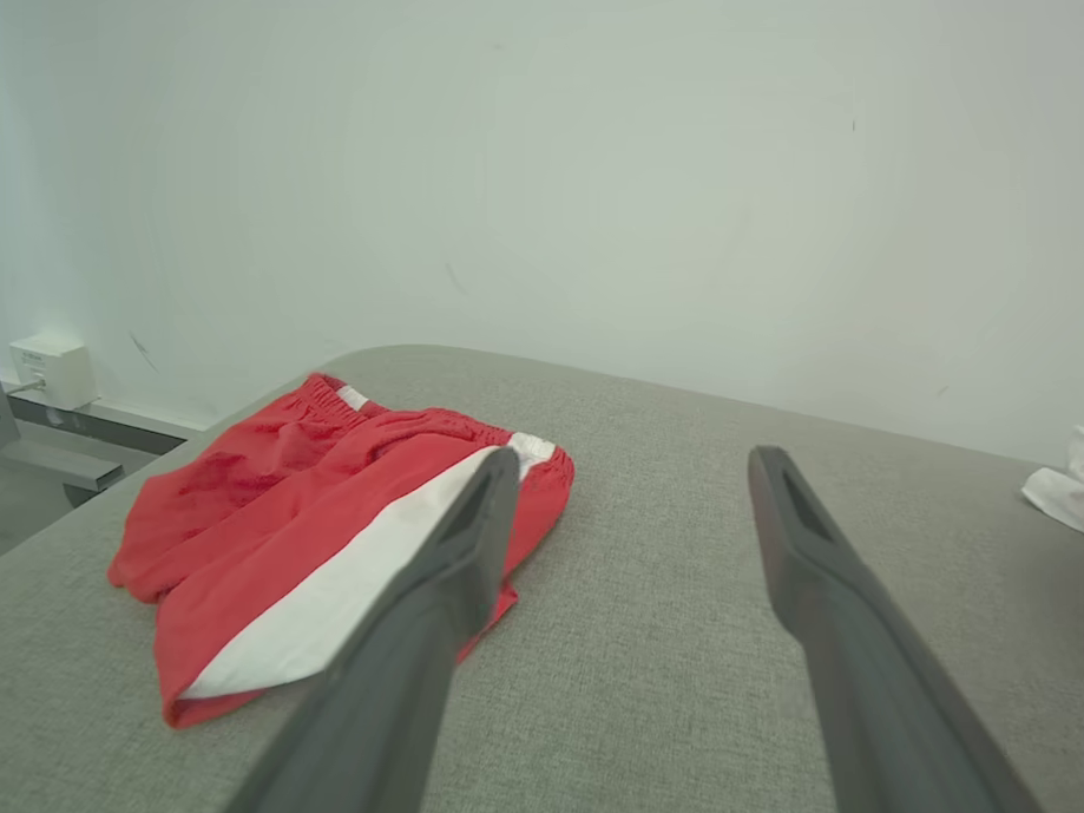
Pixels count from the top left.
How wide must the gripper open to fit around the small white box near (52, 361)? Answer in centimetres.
10.1 centimetres
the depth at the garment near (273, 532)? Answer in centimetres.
24.0 centimetres
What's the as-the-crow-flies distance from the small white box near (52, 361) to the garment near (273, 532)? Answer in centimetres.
86.0 centimetres
